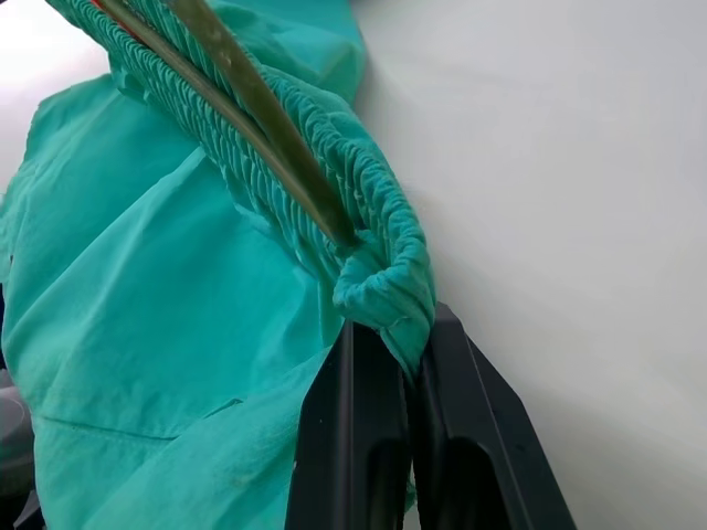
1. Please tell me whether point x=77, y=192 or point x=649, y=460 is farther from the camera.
Point x=77, y=192
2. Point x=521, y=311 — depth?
About 14.9 centimeters
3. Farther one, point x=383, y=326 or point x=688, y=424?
Point x=688, y=424
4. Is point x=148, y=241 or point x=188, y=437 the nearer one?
Point x=188, y=437
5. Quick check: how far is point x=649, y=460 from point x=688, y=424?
About 1.6 centimeters
